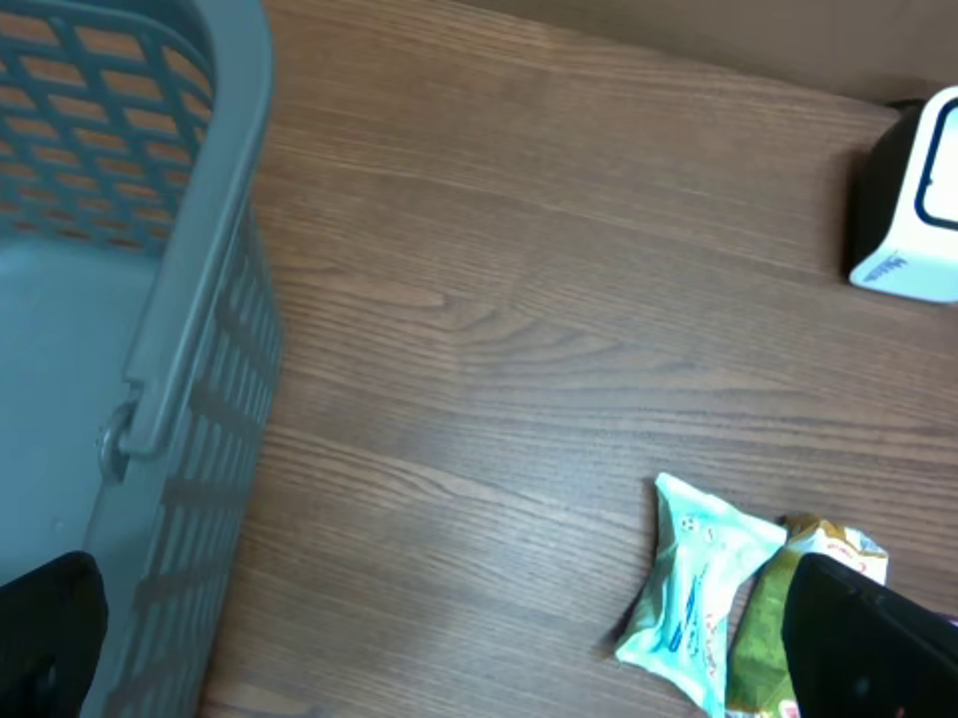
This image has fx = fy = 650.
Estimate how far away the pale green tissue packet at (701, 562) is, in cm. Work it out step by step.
Actual size ≈ 11.7 cm
Opposite edges: (662, 675), (724, 500)
Apparent size = √((724 − 662)² + (675 − 500)²) = 186 px
Distance from the camera = focal length × actual size ÷ apparent size = 650 × 11.7 ÷ 186 = 40.9 cm
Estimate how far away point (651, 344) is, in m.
0.468
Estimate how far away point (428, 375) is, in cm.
45.9
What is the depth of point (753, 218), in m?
0.494
